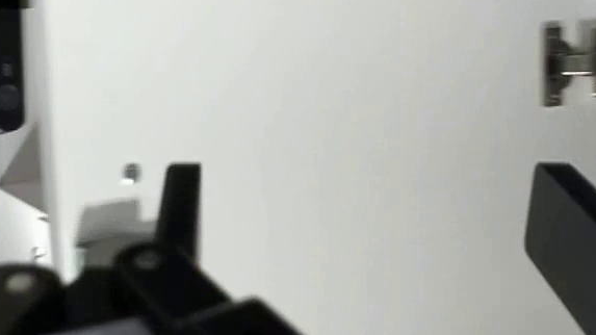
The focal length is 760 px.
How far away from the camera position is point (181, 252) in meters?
0.123

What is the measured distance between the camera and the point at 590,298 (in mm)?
144

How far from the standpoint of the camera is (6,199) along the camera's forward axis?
177.2 cm

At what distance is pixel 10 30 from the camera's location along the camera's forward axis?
552 millimetres

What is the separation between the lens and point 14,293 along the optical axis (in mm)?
107

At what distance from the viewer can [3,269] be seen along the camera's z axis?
11.0 centimetres

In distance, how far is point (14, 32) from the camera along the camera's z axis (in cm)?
55.4

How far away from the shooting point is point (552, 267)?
0.159 m

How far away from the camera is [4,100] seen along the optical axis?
554 millimetres
